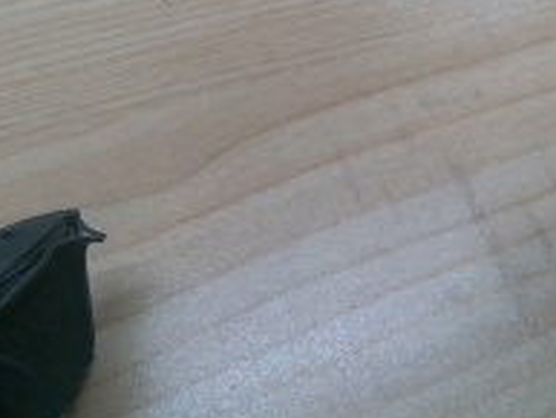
Operator: Distance from pixel (x=517, y=30) to pixel (x=27, y=151)? Answer in cm. Answer in JSON.
Robot: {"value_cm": 9.9}
Operator: Distance from pixel (x=180, y=341) to pixel (x=223, y=364)? Answer in cm. Answer in JSON.
Robot: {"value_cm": 0.8}
Operator: Distance from pixel (x=514, y=407) to pixel (x=234, y=99)? Answer in cm. Answer in JSON.
Robot: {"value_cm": 7.3}
Operator: how much further back is pixel (x=27, y=151) compared to pixel (x=514, y=407)
Answer in cm. Answer in JSON.
Robot: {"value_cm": 2.3}
Operator: Find the distance between pixel (x=494, y=125) and the camera. Answer in cm. Answer in JSON.
Robot: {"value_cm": 11.6}
Operator: Let me know how far beyond pixel (x=223, y=364) pixel (x=517, y=30) sits along the viewing direction. Answer in cm. Answer in JSON.
Robot: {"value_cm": 2.7}
